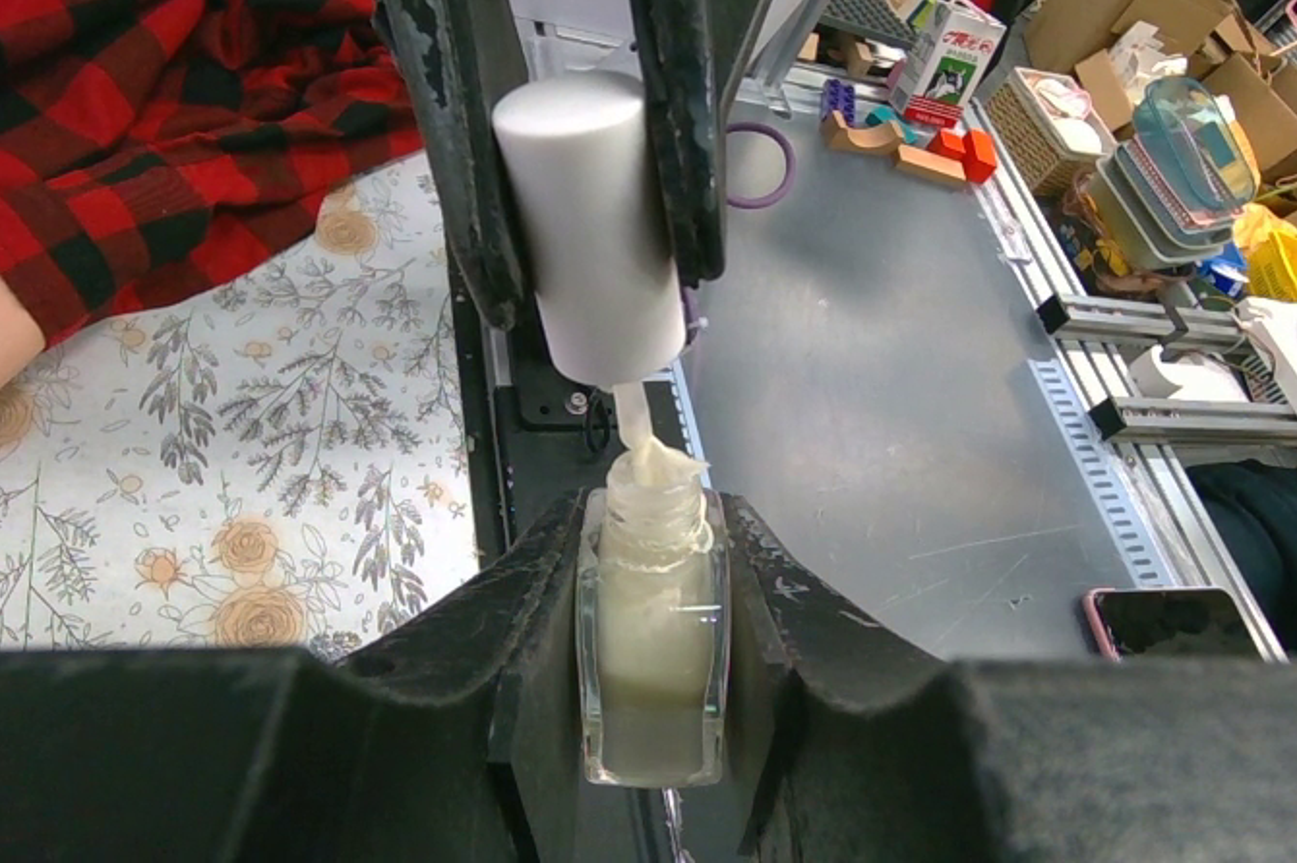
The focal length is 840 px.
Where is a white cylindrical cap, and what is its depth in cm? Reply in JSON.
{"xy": [568, 119], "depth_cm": 7.7}
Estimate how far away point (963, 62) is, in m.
0.831
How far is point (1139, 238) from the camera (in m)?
2.293
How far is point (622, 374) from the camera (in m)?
0.096
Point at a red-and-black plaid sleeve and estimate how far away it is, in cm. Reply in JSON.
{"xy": [140, 88], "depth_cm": 49.1}
